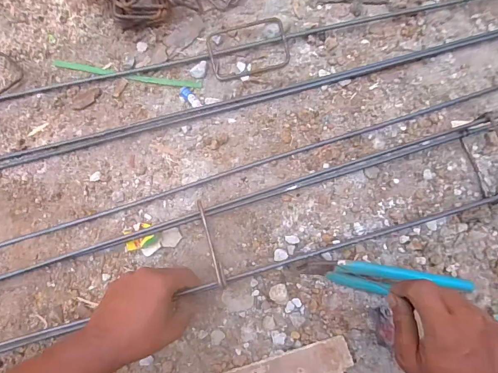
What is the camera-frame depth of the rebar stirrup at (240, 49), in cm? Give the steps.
Edges: (209, 60), (287, 40)
True size parallel to the image plane ≈ 12.1 cm
Size in the image = √((287 − 209)² + (60 − 40)²) = 81 px
Focal length ≈ 330 px
Distance from the camera = focal length × true size ÷ size in the image = 330 × 12.1 ÷ 81 = 49.3 cm
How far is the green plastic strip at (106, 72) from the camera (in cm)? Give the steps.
Edges: (52, 63), (200, 87)
True size parallel to the image plane ≈ 23.0 cm
Size in the image = √((200 − 52)² + (87 − 63)²) = 150 px
Distance from the camera = focal length × true size ÷ size in the image = 330 × 23.0 ÷ 150 = 50.6 cm
